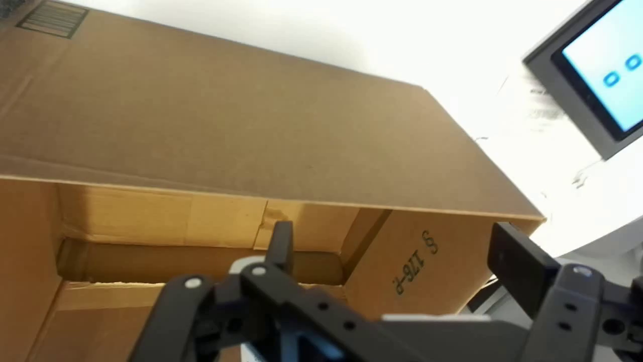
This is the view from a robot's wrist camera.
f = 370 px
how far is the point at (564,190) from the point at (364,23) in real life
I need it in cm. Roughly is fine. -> 62 cm
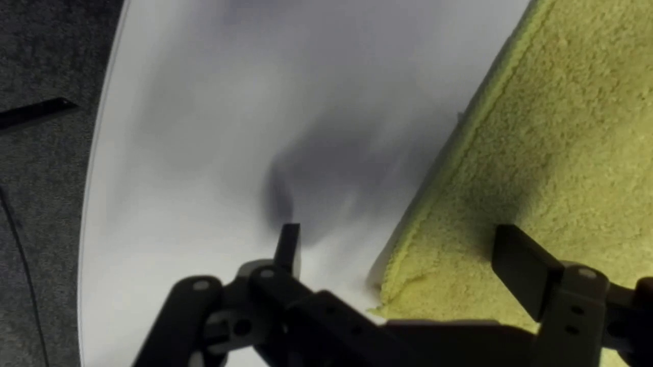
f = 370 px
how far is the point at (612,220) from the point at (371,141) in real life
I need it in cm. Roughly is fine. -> 11 cm
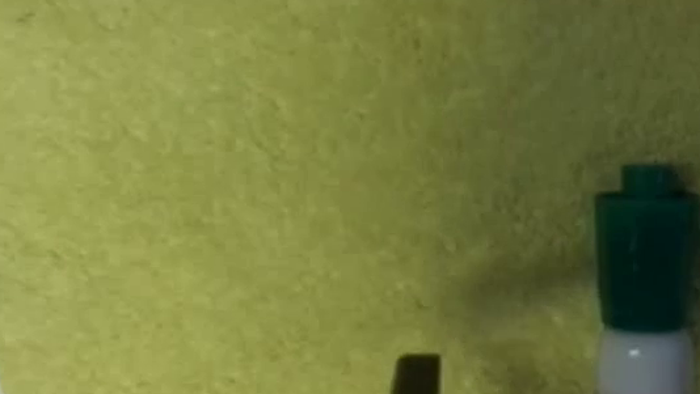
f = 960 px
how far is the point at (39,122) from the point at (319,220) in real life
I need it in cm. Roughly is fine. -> 7 cm
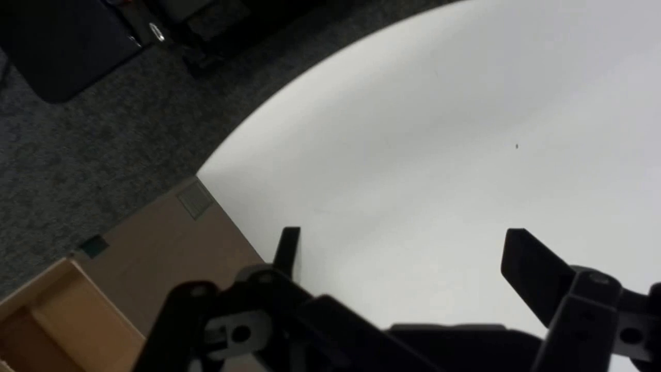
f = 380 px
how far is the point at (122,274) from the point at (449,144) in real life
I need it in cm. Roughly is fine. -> 42 cm
